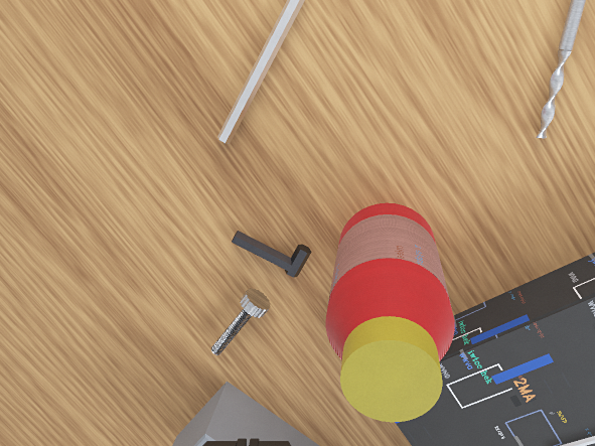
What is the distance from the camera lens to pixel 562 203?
0.750 ft

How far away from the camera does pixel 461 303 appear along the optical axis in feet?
0.829

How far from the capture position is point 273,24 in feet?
0.718

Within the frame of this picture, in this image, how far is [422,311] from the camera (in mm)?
168

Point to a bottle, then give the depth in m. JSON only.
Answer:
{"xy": [390, 313], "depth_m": 0.165}

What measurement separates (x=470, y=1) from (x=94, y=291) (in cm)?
22.6

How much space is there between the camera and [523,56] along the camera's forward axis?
0.210 metres

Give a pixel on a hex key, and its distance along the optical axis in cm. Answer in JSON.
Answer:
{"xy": [273, 255], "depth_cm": 25.1}

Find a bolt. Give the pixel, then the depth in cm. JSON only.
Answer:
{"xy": [252, 307], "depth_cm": 25.3}

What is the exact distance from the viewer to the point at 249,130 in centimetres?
23.6

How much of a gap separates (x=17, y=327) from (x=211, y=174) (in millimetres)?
154

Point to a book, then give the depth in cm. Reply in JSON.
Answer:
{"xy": [550, 391], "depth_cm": 23.0}

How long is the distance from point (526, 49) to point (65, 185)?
0.706 ft

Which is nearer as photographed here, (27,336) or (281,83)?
(281,83)

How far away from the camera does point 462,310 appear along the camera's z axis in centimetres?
25.4

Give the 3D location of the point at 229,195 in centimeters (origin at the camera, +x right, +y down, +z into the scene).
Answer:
(-3.2, -1.3, 24.9)

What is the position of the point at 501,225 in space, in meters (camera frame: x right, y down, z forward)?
(0.091, 0.001, 0.236)

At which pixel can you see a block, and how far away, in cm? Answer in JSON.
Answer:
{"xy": [261, 423], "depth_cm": 28.1}

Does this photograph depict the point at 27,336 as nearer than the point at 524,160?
No

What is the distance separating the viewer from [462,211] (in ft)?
0.775

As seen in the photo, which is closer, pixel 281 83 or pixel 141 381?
pixel 281 83
